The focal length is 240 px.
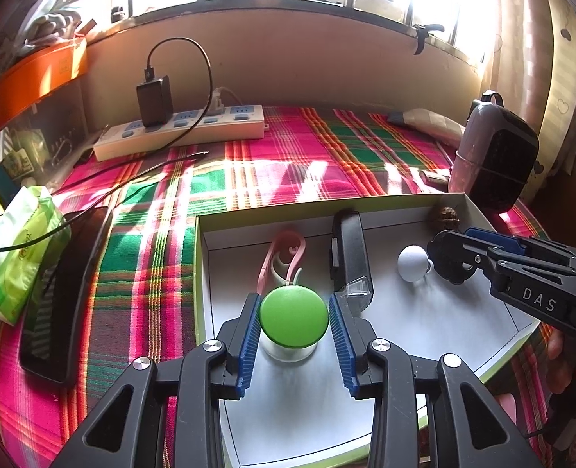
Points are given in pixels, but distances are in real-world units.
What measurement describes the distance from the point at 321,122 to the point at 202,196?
0.25m

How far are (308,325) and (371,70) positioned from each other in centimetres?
50.3

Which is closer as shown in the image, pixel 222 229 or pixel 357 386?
pixel 357 386

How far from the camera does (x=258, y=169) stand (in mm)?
243

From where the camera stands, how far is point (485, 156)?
177mm

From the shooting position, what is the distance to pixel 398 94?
0.43m

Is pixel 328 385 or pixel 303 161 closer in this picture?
pixel 328 385

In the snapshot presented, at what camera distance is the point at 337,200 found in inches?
6.43

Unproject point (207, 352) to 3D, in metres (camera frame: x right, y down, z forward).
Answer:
(-0.028, 0.041, 0.073)

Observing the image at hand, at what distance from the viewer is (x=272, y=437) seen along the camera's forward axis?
0.300 feet

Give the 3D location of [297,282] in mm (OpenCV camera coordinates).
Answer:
(7, 32, 157)

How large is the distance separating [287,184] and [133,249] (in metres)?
0.15

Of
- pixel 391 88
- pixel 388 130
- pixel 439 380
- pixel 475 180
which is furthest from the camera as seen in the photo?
pixel 391 88

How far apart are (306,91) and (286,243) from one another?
0.39 meters

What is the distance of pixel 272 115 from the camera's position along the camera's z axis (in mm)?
368

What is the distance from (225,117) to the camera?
0.29m

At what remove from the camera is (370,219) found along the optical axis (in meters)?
0.18

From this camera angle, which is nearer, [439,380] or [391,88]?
[439,380]

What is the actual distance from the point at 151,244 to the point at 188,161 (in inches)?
4.93

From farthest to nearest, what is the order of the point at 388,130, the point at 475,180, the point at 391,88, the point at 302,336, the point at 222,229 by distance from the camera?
1. the point at 391,88
2. the point at 388,130
3. the point at 475,180
4. the point at 222,229
5. the point at 302,336

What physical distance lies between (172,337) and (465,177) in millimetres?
305

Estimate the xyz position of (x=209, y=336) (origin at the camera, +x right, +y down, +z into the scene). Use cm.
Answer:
(-4.2, 5.4, 11.6)

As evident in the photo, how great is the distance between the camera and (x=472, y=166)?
0.634 ft
